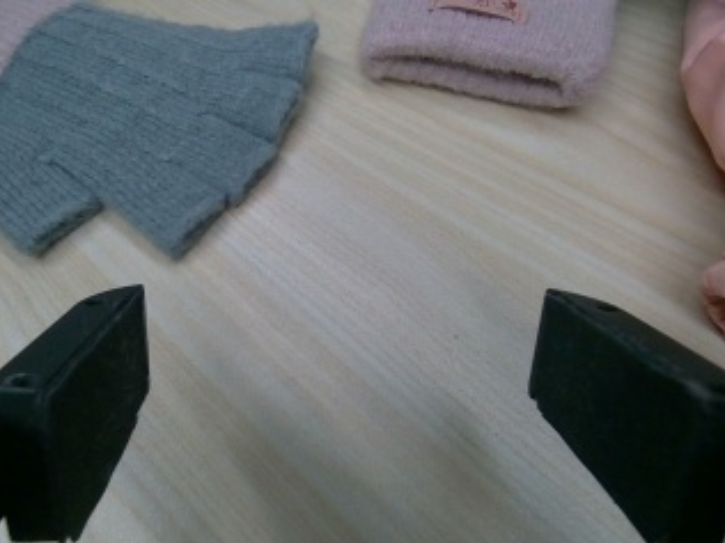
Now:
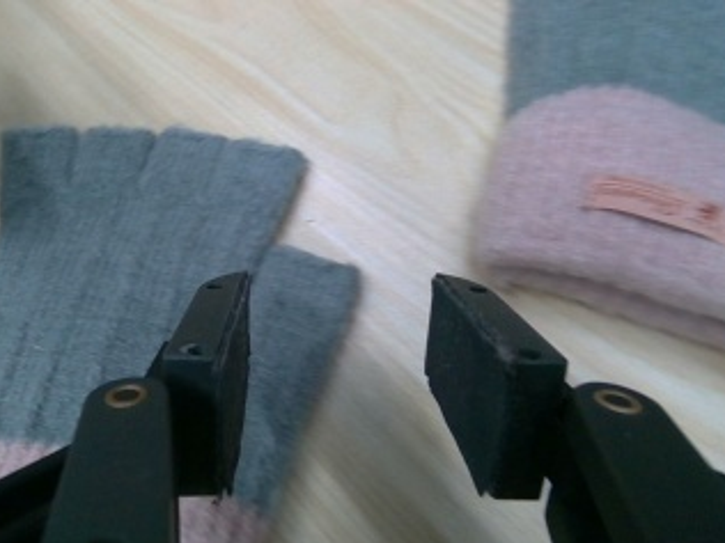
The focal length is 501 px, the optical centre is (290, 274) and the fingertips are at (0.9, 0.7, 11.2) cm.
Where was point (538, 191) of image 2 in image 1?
[399, 4]
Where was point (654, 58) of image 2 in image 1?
out of view
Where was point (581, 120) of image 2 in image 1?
out of view
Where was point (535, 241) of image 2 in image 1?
[397, 33]
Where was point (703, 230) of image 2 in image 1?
[505, 14]
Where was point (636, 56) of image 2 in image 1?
out of view
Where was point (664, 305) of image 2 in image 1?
[484, 70]
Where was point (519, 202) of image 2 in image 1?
[388, 13]
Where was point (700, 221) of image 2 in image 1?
[504, 9]
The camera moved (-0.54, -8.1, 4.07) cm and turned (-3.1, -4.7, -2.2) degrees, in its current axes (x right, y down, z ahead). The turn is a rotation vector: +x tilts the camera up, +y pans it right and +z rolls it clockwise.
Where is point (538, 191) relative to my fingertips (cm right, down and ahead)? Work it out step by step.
Match in image 1: (399, 4)
Lens distortion: small
Corrected for the turn = (399, 4) rotated by (3.1, 4.7, 2.2) degrees = (459, -33)
Parallax in y = -33 − 191 = -224 px
Pixels from centre = -33 − 274 = -307 px
Depth = (focal length × move down − pixels from centre × move ahead) ÷ parallax = (501 × (-8.1) − (-307) × 4.07) ÷ (-224) = (-4058.1 − (-1249.49)) ÷ (-224) = -2808.61 ÷ (-224) = 12.5 cm
Right of the camera = (x − centre x) × depth ÷ focal length = (538 − 290) × 12.5 ÷ 501 = 6.2 cm
Down from the camera = (y − centre y) × depth ÷ focal length = (191 − 274) × 12.5 ÷ 501 = -2.1 cm
Offset = (right, down, depth) − fingertips = (6.2, -2.1, 12.5) − (0.9, 0.7, 11.2) = (5.3, -2.8, 1.3) cm
Would the fingertips close on that exact spot? no
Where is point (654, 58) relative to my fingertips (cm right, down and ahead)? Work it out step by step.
Match in image 1: out of view, so can't triangulate
Depth ≈ 13.7 cm
Right of the camera ≈ 10.1 cm
Down from the camera ≈ -6.0 cm
Offset = (right, down, depth) − fingertips = (10.1, -6.0, 13.7) − (0.9, 0.7, 11.2) = (9.2, -6.7, 2.5) cm
Would the fingertips close on that exact spot? no
